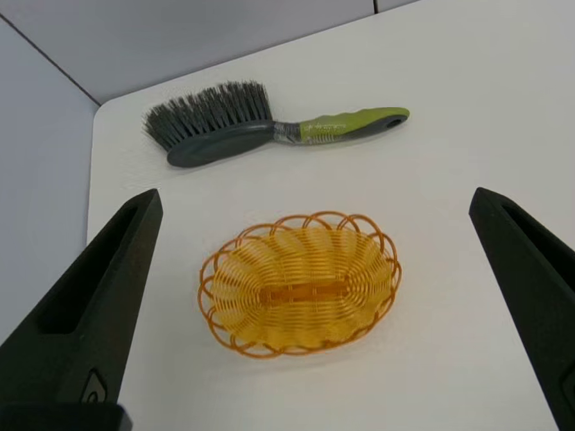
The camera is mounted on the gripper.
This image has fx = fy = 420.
**Assess if the spot at pixel (357,127) is at a larger distance from the camera than the spot at pixel (261,78). Answer yes or no.**
no

**Based on this photo, what's the distance between the spot at pixel (276,202) and the spot at pixel (328,378)?**
19.3cm

**Looking at this photo, what's the depth of the spot at pixel (208,231)?**
47.5cm

**What's the depth to the spot at pixel (328,378)?**
37.7cm

**Measure how far the spot at pixel (100,30) and the spot at pixel (357,127) are from each other.**
33.2cm

**Judging from the image, how far is the spot at pixel (208,231) from the spot at pixel (244,417)?**
20.1cm

**How far off is the spot at pixel (100,30) from whoever took this picture?**
50.1cm

